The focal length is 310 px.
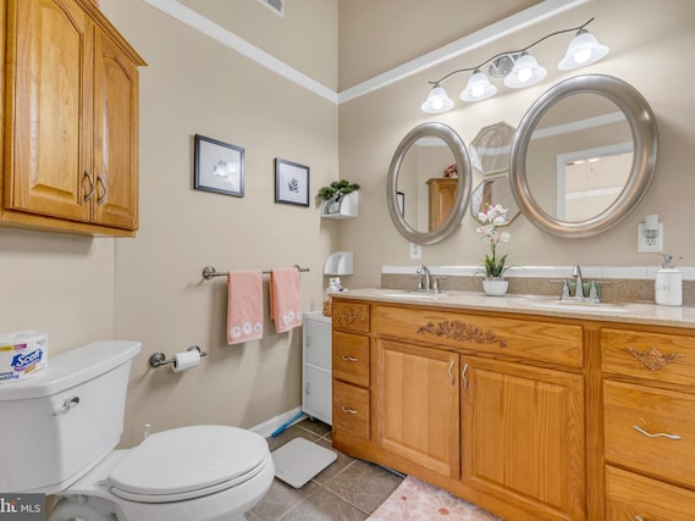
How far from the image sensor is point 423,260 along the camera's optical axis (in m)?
2.19

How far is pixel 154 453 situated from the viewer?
3.78 feet

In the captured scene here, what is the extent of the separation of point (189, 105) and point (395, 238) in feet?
5.05

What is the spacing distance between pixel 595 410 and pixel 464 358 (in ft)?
1.59

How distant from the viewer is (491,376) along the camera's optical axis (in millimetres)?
1364

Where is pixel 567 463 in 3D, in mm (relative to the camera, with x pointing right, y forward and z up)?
(839, 1185, -772)

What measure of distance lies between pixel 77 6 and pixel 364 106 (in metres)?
1.85

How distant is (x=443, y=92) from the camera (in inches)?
78.2

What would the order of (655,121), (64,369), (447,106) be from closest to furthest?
(64,369)
(655,121)
(447,106)

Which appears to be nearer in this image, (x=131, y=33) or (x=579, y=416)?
(x=579, y=416)

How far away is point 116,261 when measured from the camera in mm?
1521

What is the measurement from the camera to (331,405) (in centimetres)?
213

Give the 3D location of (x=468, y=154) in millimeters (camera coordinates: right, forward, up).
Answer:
(777, 1998, 680)

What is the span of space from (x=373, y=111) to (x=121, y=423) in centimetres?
247

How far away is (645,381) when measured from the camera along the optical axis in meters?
1.05

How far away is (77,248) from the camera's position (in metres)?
1.32

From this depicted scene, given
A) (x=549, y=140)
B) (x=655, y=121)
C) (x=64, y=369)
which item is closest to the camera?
(x=64, y=369)

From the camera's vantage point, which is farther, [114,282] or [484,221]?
[484,221]

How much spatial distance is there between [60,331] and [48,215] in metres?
0.54

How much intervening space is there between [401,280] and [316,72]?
70.7 inches

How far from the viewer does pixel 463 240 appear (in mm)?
2018

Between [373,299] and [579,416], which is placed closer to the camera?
[579,416]

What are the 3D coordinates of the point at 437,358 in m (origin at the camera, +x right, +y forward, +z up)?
(0.44, 1.52, -0.48)
